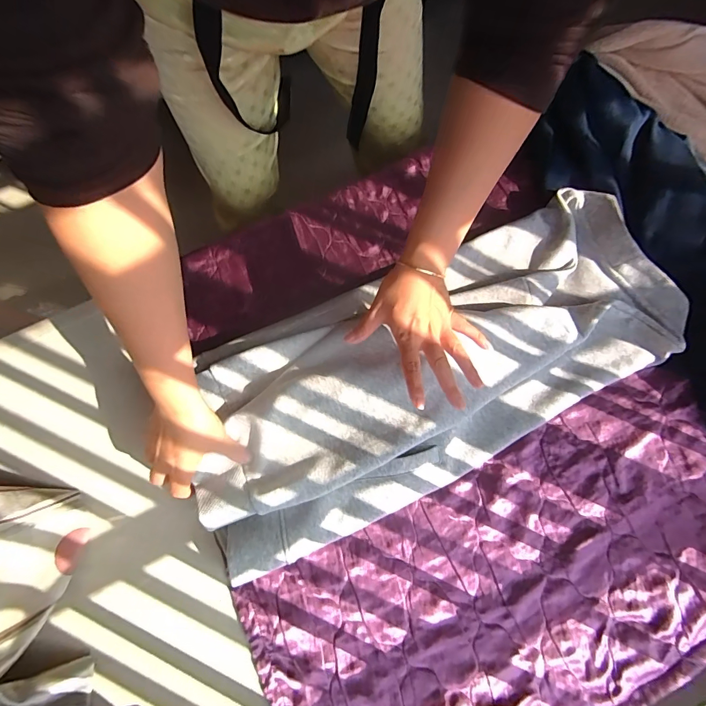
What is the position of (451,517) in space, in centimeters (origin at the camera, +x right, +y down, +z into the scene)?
(12.3, 20.5, 48.1)

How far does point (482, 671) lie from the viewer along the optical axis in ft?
1.439

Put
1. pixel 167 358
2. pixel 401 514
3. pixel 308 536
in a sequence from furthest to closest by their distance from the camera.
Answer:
pixel 401 514 > pixel 308 536 > pixel 167 358

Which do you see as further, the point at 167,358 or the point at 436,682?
the point at 436,682

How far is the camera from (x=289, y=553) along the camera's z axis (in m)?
0.434

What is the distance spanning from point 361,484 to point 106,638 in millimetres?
348

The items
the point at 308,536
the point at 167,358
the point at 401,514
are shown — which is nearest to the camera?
the point at 167,358

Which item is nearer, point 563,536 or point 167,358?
point 167,358

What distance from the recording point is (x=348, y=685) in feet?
1.422

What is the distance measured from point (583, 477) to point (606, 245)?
0.315 m

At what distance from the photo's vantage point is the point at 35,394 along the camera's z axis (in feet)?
1.755

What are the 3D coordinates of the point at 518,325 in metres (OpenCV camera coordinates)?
(0.209, -0.034, 0.489)

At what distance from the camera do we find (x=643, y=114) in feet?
1.722

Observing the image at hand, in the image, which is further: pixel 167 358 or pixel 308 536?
pixel 308 536

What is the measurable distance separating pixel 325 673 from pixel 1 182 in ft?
5.210

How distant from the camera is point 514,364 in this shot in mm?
484

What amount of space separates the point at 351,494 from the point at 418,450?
0.094 metres

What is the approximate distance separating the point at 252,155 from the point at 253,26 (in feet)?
0.592

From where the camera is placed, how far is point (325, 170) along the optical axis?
1.043 metres

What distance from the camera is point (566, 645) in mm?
446

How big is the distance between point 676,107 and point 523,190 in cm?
27.5

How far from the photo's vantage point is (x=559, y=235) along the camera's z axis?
548 millimetres

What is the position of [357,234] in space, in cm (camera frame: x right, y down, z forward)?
(0.7, -17.7, 57.3)
